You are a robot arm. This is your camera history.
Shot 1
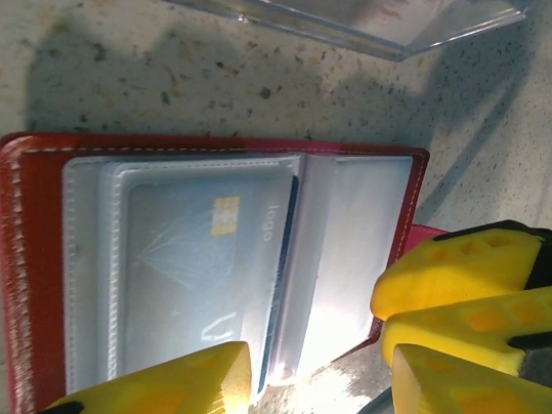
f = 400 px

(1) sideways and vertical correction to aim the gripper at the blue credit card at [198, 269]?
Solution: Left by 33 mm and up by 12 mm
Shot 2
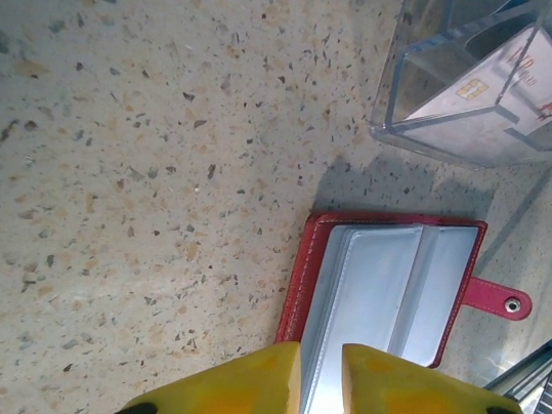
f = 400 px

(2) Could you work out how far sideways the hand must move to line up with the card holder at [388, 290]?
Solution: Right by 31 mm
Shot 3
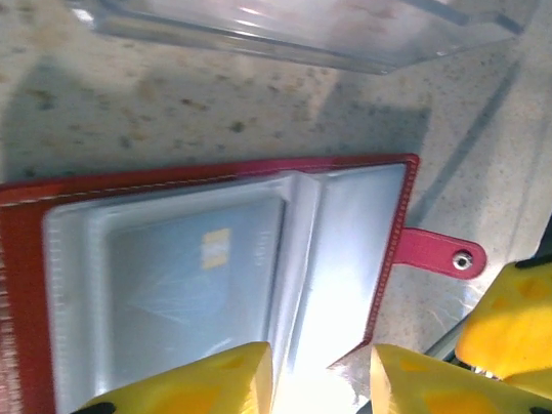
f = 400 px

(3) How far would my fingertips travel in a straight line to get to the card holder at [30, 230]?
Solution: 66 mm
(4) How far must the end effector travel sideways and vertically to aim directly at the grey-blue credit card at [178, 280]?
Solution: Left by 36 mm and up by 13 mm
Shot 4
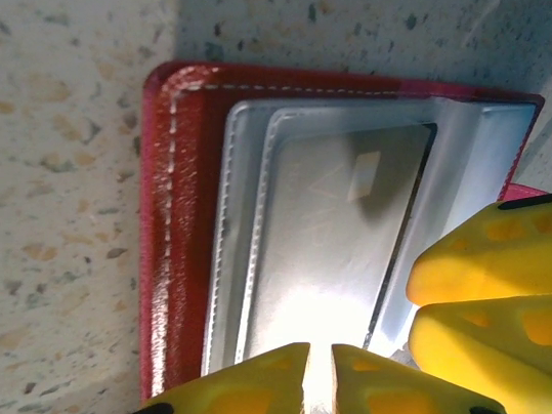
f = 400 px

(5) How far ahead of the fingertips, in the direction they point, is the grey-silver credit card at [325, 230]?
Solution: 12 mm
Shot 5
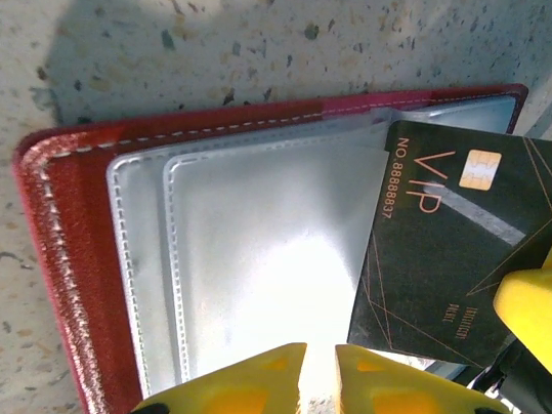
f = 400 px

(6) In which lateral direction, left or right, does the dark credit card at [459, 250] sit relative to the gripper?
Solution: Right
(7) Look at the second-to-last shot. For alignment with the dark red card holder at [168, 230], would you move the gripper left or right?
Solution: Left
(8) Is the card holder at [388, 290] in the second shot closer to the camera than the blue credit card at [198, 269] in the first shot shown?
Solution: No
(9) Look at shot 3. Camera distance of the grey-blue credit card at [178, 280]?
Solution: 101 mm
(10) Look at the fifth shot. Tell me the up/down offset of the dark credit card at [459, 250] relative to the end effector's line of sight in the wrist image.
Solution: Up by 11 mm
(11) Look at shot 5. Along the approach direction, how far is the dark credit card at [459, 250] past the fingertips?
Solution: 33 mm
